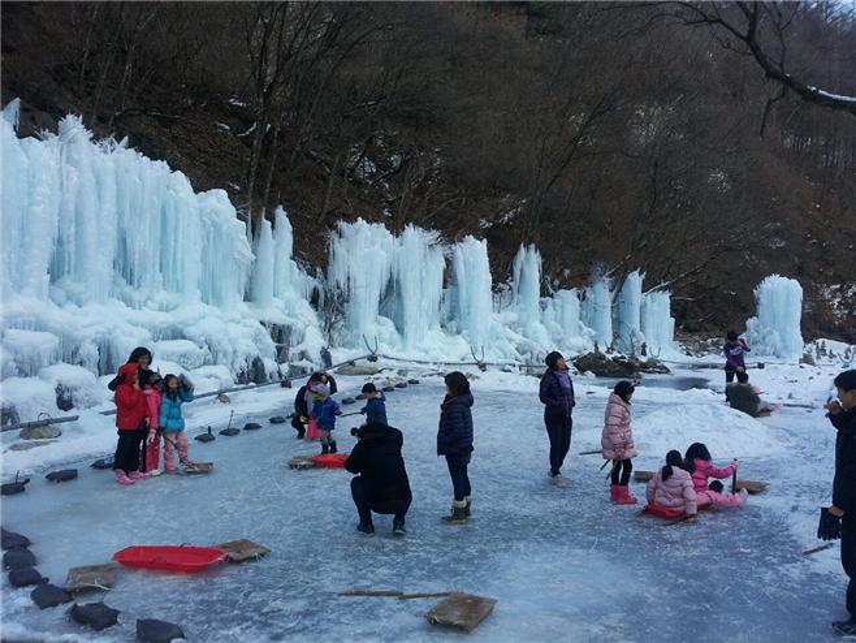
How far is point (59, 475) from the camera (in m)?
6.938
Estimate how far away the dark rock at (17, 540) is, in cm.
512.1
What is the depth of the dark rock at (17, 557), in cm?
472.3
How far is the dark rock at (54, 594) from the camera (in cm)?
414.1
